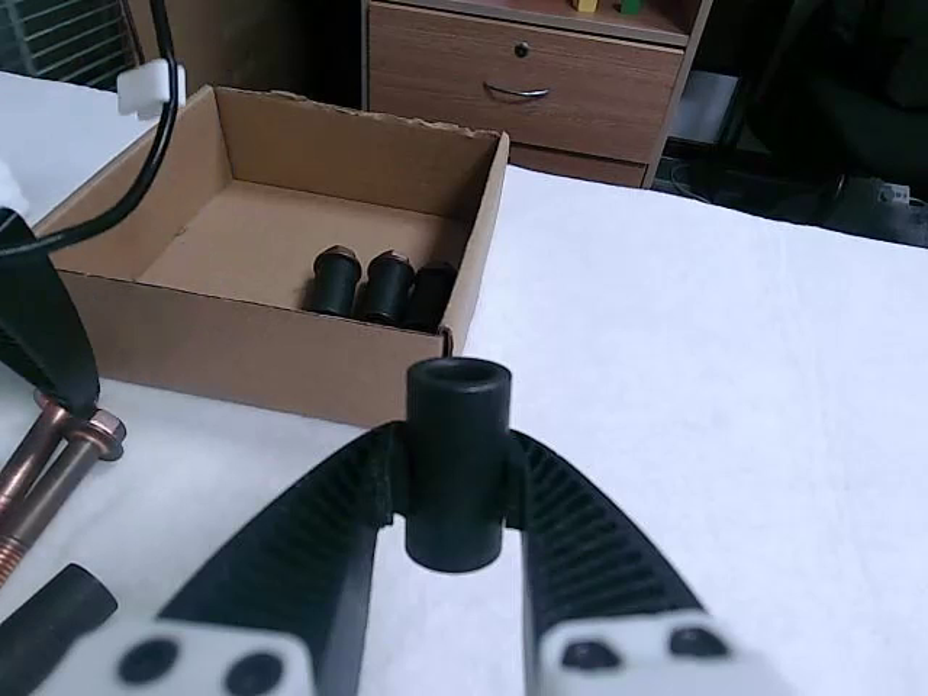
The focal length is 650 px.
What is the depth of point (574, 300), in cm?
32.5
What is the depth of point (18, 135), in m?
0.39
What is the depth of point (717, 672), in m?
0.07
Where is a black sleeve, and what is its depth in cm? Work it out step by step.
Pixel: (457, 422)
Edges: (449, 572), (466, 358)
Size in the image = sqrt((466 - 449)^2 + (572 - 358)^2) = 215 px
Real size: about 4.3 cm
Distance from the camera = focal length * real size / size in the image = 650 * 4.3 / 215 = 13.0 cm
